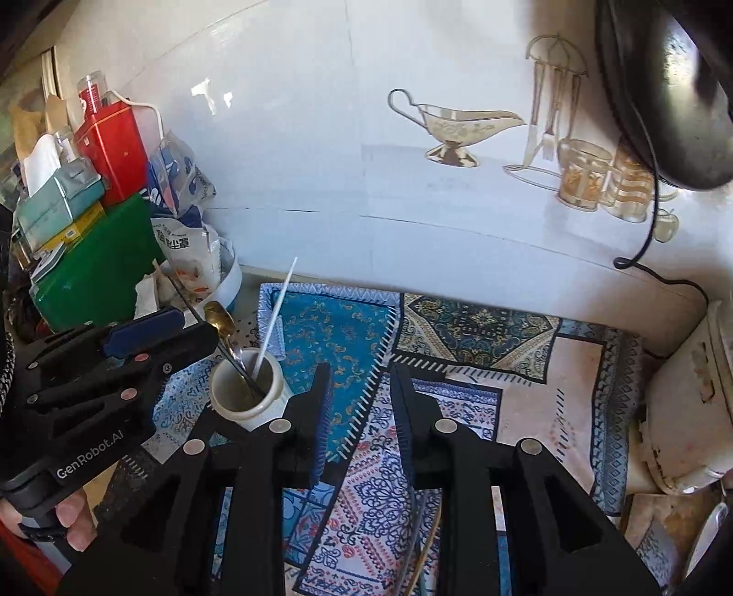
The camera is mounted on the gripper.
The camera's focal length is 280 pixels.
What's farther from the viewpoint: the spot at (577, 440) or the spot at (373, 70)?

The spot at (577, 440).

How far away does the white cup at (244, 392) sit from the point where this was shot, in centimeters?

31.7 cm.

Estimate how far the white cup at (244, 392) lies from the spot at (577, 440) in the physical scene. Report lengths in centimeters.

45.4 cm.

What's the 3D distance the spot at (456, 500) to the spot at (433, 322), in centimeters?

37.3 cm.

Which is nearer to the camera, would you say: the spot at (433, 322) or the spot at (456, 270)?

The spot at (456, 270).

